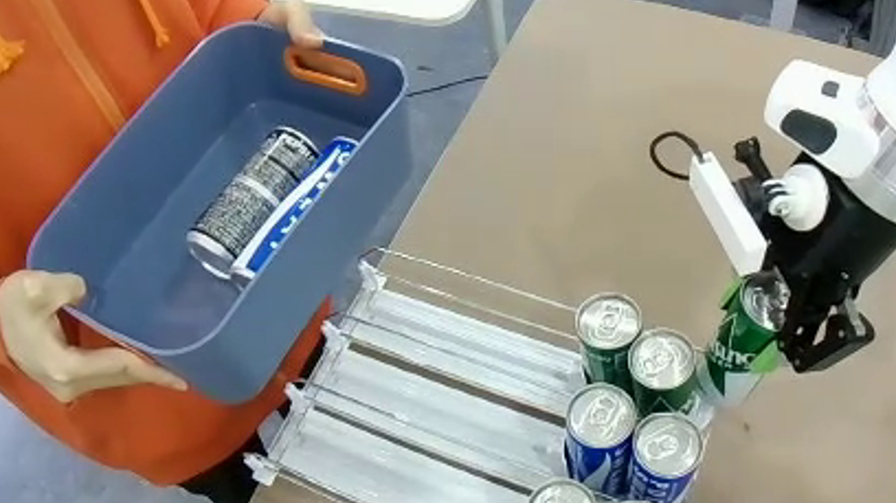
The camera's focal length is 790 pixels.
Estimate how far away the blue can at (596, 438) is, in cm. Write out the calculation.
Real size ~ 4.6 cm
Edges: (568, 435), (631, 443)
Size in the image = sqrt((631 - 568)**2 + (443 - 435)**2) = 64 px
Distance = focal length * real size / size in the image = 790 * 4.6 / 64 = 56.8 cm
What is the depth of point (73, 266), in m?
0.541
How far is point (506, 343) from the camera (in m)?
0.761
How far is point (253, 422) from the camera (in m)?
0.811
